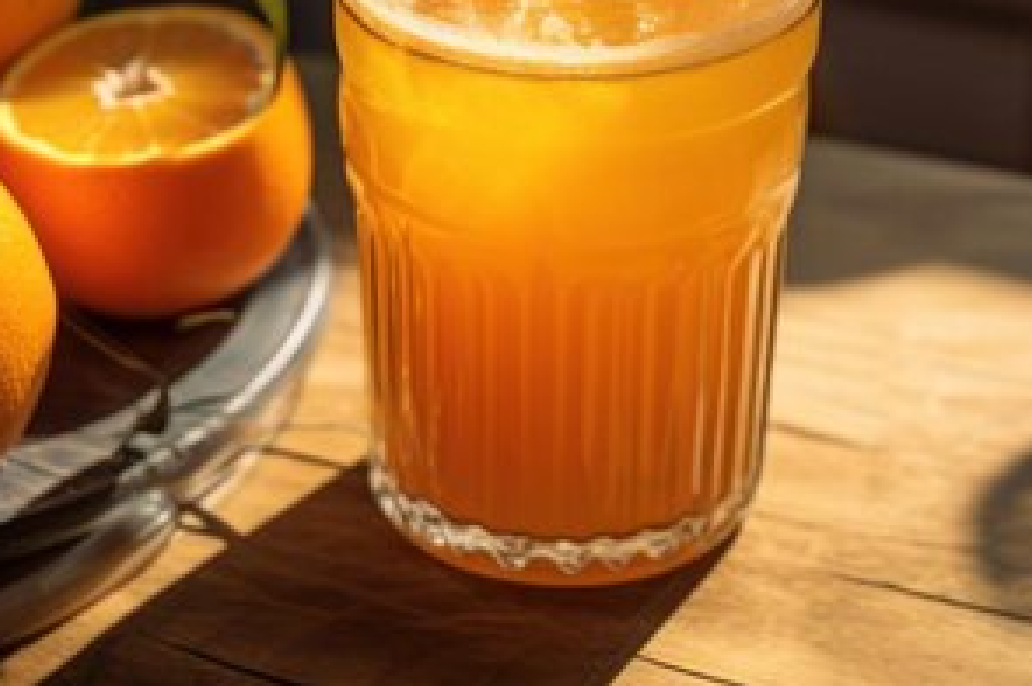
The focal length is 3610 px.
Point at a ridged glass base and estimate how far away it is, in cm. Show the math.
Location: (554, 551)
Edges: (379, 509), (722, 540)
Size in pixels = sqrt((722 - 379)**2 + (540 - 509)**2) = 344 px
Actual size ~ 6.1 cm
Depth = focal length * actual size / size in pixels = 3610 * 6.1 / 344 = 64.0 cm
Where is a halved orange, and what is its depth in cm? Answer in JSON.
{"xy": [155, 155], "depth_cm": 65.6}
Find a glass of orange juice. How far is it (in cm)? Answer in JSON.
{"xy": [571, 183], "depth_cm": 60.6}
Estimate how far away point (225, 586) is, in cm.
63.3
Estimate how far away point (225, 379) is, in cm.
66.7
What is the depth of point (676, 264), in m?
0.621
